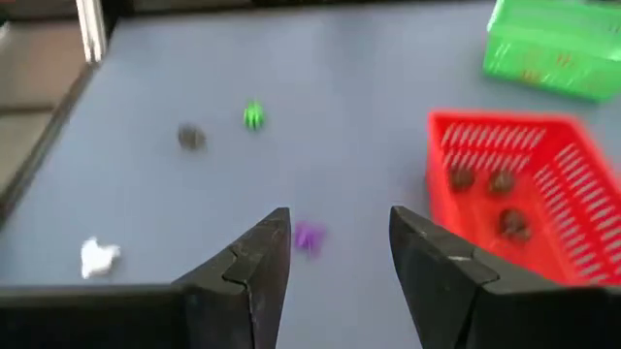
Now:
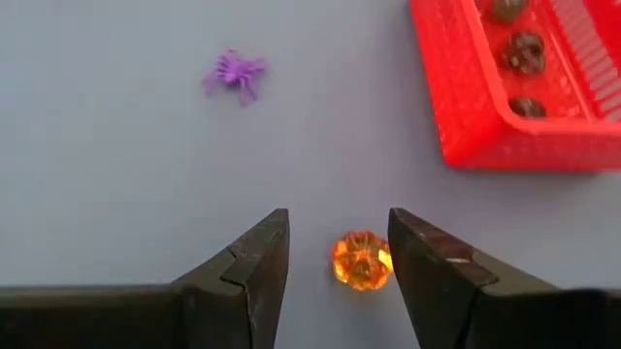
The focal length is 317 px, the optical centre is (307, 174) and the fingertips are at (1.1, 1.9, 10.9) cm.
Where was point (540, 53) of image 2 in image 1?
[524, 229]
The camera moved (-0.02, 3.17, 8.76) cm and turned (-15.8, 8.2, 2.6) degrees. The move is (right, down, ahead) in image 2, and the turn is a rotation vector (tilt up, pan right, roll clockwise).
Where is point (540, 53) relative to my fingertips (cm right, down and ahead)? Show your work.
In image 1: (524, 229)
Lens distortion: small
With the camera's turn undone = (524, 229) rotated by (15.8, -8.2, -2.6) degrees = (462, 132)
Shift in y = 132 - 53 = 79 px
Pixels from centre = 132 - 174 = -42 px
Depth = (focal length · move down - pixels from centre · move ahead) / shift = (317 · 3.17 - (-42) · 8.76) / 79 = (1004.89 - (-367.92)) / 79 = 1372.81 / 79 = 17.4 cm
Right of the camera ≈ 13.1 cm
Down from the camera ≈ -6.7 cm
Offset = (right, down, depth) - fingertips = (13.1, -6.7, 17.4) - (1.1, 1.9, 10.9) = (12.0, -8.6, 6.5) cm
Would closing now pinch that exact spot? no
